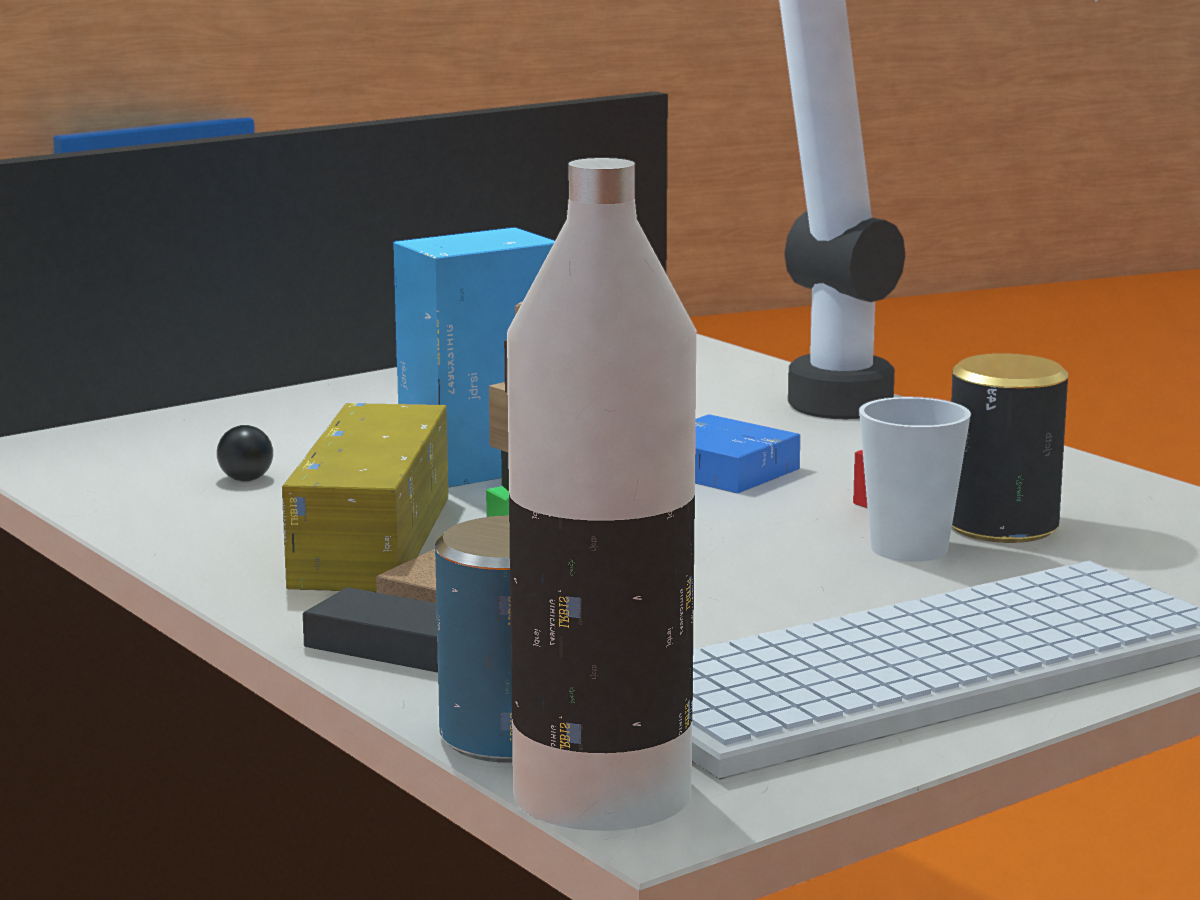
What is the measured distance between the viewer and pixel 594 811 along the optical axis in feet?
3.55

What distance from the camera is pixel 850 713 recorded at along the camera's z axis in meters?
1.18

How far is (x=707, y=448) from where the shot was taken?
5.239 ft

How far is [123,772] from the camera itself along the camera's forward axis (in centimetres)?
185.3

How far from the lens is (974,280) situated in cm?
493.1

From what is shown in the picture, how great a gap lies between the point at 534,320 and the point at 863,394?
760 mm

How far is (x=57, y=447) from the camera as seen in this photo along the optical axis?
169.6 cm

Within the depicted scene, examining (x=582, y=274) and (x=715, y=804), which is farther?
(x=715, y=804)

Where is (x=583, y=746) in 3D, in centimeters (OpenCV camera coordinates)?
(-0.8, 13.9, 107.3)

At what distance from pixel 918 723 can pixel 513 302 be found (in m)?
0.52

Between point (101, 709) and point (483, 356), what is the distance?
1.581 feet

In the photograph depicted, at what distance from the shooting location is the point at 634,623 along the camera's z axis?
3.470 feet

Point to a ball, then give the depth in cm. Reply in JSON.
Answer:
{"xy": [244, 453], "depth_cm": 159.2}

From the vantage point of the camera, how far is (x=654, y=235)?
2053 millimetres

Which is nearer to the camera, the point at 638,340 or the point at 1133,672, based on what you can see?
the point at 638,340

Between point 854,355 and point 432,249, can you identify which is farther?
point 854,355

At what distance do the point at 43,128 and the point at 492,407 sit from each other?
2.86m

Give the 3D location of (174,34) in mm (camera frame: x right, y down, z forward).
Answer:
(-774, -756, 4162)
